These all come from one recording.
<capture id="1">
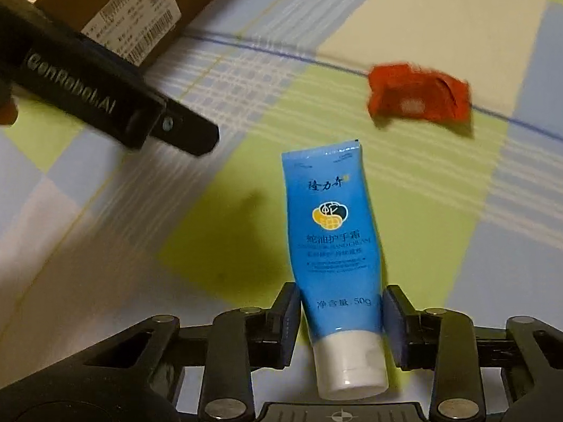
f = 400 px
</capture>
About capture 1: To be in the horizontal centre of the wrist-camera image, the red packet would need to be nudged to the left.
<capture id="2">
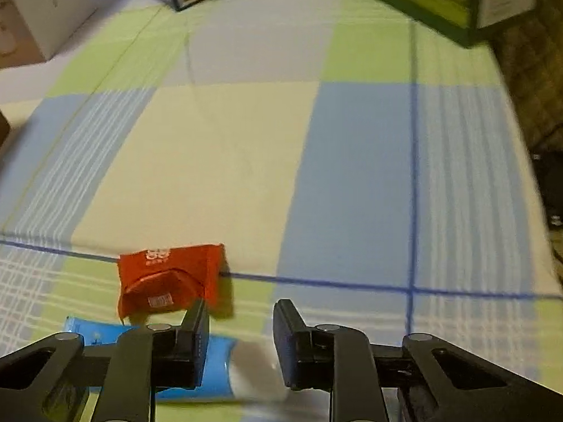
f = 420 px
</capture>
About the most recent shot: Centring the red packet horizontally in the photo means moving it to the right.
